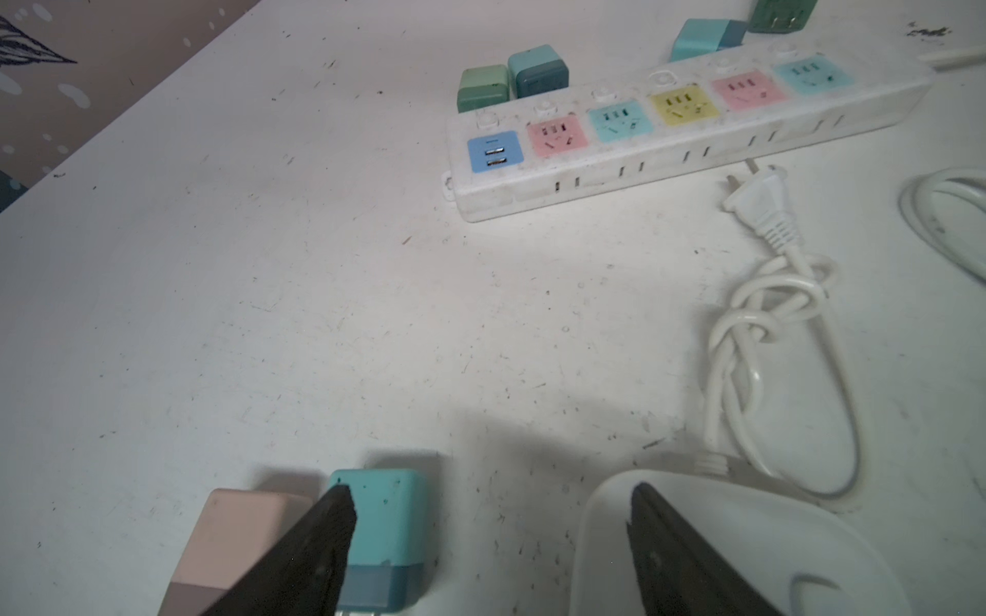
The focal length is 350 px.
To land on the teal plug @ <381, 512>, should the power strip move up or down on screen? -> down
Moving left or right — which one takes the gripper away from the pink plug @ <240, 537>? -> right
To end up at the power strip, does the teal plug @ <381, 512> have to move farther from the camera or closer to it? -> farther
